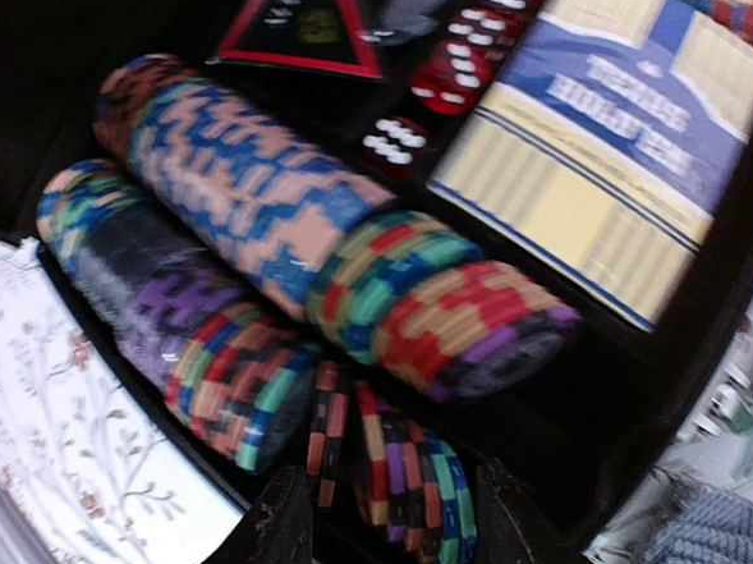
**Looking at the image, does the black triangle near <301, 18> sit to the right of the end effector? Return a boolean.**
false

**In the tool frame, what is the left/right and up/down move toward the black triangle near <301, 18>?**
left: 2.8 cm, up: 10.4 cm

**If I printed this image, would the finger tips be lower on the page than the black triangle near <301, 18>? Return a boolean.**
true

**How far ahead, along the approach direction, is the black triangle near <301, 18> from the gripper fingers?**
about 8.6 cm

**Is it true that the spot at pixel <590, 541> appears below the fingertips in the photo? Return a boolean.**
true

